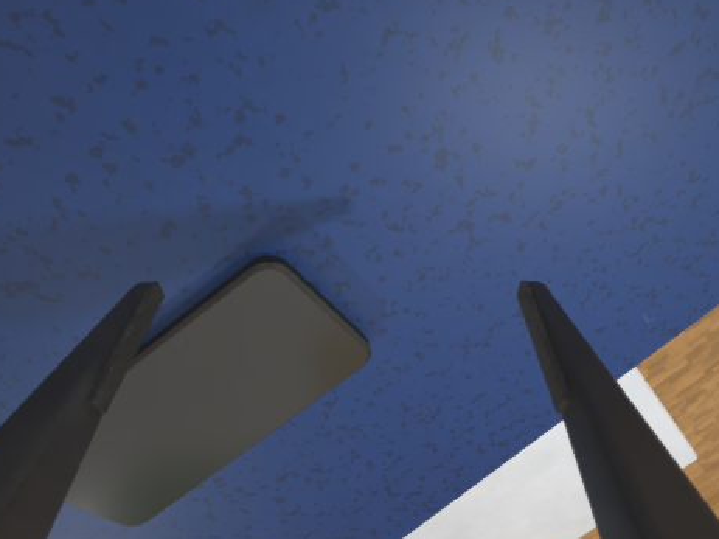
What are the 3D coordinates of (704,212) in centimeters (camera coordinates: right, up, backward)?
(15.9, 2.7, -19.3)

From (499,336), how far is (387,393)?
6.0 centimetres

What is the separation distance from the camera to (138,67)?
123 millimetres

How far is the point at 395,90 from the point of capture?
0.14m

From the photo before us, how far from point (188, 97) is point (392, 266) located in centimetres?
9.4

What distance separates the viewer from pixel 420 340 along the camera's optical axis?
0.655 feet

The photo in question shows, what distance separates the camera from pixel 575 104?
0.504ft

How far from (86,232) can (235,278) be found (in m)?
0.05

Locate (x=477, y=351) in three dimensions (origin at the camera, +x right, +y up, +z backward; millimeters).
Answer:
(57, -39, -211)

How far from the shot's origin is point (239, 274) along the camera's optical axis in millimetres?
158

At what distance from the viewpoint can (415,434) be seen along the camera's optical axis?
23.3cm

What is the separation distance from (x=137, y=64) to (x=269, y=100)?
0.123 feet

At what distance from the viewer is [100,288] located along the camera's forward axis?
0.16 metres

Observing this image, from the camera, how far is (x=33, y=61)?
0.12 meters
